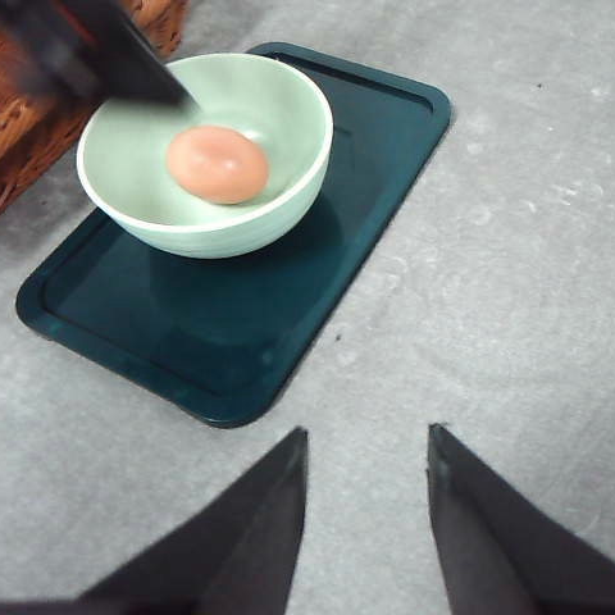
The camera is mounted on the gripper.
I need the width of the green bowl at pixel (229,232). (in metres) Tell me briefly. To fit around the green bowl at pixel (229,232), the fingers should spread 0.128 metres.
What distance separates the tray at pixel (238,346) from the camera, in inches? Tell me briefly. The distance from the camera to the tray at pixel (238,346) is 12.0 inches.
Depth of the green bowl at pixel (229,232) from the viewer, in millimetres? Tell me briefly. The green bowl at pixel (229,232) appears at a camera distance of 280 millimetres.
